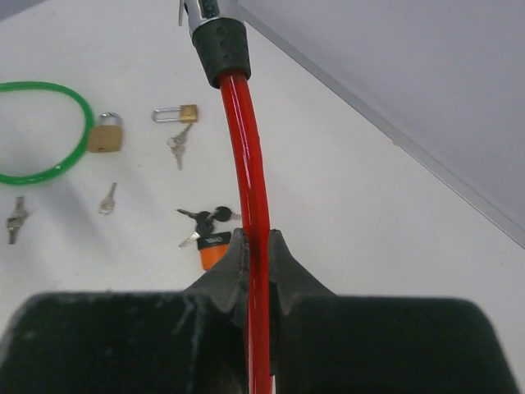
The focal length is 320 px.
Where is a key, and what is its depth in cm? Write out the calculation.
Pixel: (107, 207)
Edges: (104, 214), (112, 183)
Size in pixels = √((112 - 104)² + (214 - 183)²) = 32 px
Real size ≈ 4.8 cm
Distance from the camera = focal length × real size / size in pixels = 320 × 4.8 / 32 = 48.0 cm
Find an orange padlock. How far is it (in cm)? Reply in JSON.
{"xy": [212, 246], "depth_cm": 40.2}
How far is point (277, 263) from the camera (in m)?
0.102
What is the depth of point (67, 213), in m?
0.451
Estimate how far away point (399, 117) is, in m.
0.492
